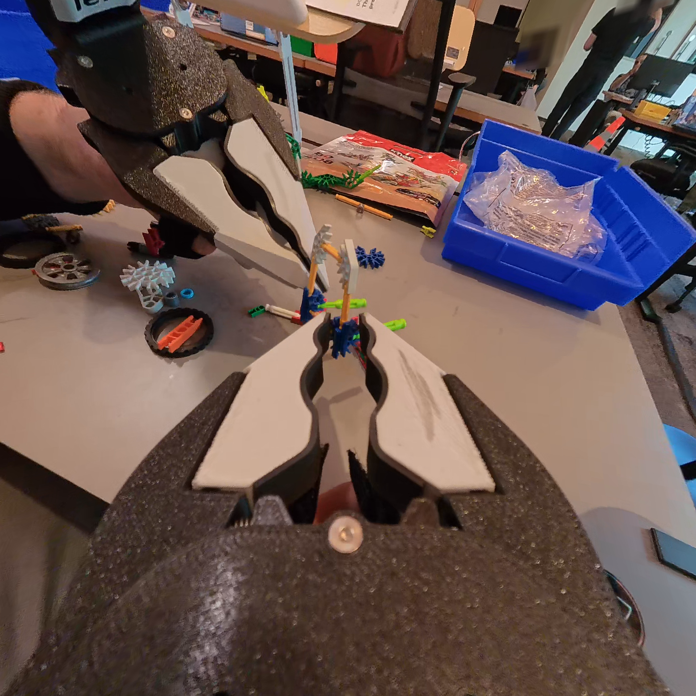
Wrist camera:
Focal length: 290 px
how far is it the printed plastic bag at column 392, row 171 to the point at column 400, row 315
I need it in cm. Round it.
Measured point to point, the printed plastic bag at column 392, row 171 and the point at column 400, row 315 are 35 centimeters apart.
What's the distance between the white snowflake connector at column 147, row 277 and the grey wheel at column 67, row 270 in cm? Round it.
The Euclidean distance from the white snowflake connector at column 147, row 277 to the grey wheel at column 67, row 270 measures 6 centimeters.
what depth is the grey wheel at column 67, row 270 at
I need it in cm. Round it.
Looking through the camera, the grey wheel at column 67, row 270 is about 23 centimeters away.
the grey table at column 489, row 376 vs the black tyre at column 180, row 331, which is further away
Of the pair the grey table at column 489, row 376 and the black tyre at column 180, row 331, the one farther out is the grey table.
